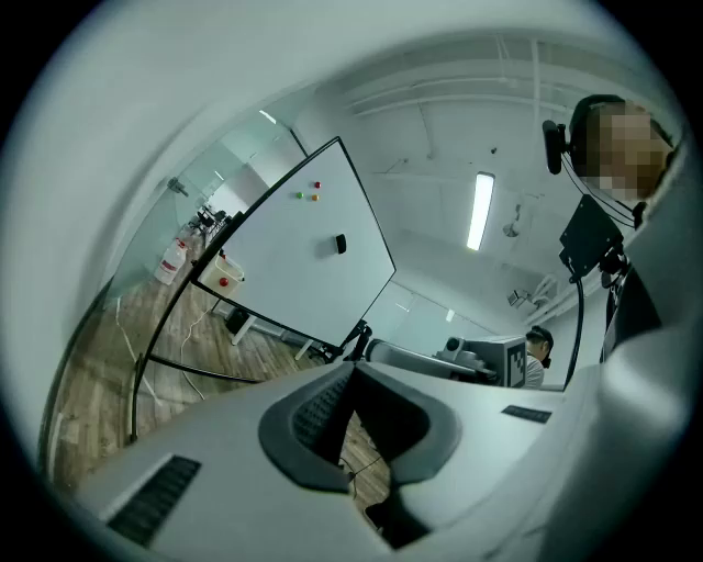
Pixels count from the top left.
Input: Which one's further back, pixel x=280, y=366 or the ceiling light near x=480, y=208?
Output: I think pixel x=280, y=366.
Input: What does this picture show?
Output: A fisheye view of a white-walled workspace with a tilted-looking whiteboard, a wood-look floor, a dark gripper in the foreground and people at the right.
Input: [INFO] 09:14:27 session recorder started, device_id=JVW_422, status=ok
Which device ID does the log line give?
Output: JVW_422
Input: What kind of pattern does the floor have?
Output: Wood-grain planks
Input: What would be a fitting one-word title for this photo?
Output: Workspace
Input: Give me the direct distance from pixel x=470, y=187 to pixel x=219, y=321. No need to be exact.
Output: Best guess: 4.0 m.
